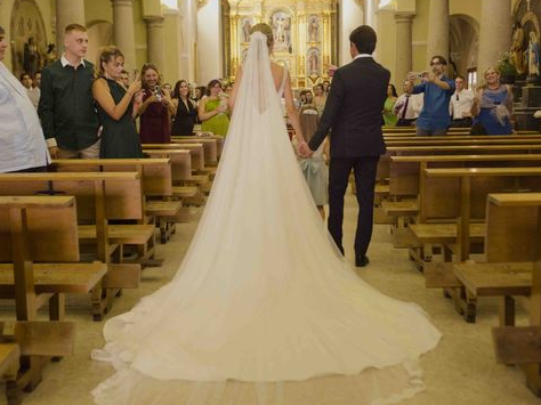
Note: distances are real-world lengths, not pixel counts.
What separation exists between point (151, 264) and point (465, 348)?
275 cm

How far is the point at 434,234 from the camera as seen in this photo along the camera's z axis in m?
4.49

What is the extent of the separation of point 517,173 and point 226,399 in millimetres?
2112

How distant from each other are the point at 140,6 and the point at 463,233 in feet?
61.4

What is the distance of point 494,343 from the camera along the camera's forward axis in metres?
2.86

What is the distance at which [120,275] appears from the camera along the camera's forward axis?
419 centimetres

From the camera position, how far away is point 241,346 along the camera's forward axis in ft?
10.8

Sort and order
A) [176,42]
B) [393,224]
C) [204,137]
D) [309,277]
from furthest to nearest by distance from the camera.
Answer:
[176,42]
[204,137]
[393,224]
[309,277]

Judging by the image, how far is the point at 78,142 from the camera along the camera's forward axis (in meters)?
5.35

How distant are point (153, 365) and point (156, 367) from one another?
3cm

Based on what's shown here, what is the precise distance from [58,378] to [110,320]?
718 millimetres

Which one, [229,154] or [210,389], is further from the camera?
[229,154]

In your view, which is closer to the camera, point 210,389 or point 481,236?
point 210,389

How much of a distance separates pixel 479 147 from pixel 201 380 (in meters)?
3.47

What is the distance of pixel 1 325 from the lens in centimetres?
293

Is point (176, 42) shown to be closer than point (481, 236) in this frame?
No

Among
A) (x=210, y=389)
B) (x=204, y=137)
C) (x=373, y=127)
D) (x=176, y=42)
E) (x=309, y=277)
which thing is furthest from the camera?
(x=176, y=42)

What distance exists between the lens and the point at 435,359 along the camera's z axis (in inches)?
135

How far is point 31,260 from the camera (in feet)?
10.2

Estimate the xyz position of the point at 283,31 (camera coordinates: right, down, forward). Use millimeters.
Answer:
(522, -6815, 27585)

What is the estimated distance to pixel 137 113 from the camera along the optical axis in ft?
20.8

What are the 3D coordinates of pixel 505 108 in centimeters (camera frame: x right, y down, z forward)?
(260, -104, 769)

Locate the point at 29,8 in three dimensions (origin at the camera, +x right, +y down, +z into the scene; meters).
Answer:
(-6.03, -4.85, 17.31)
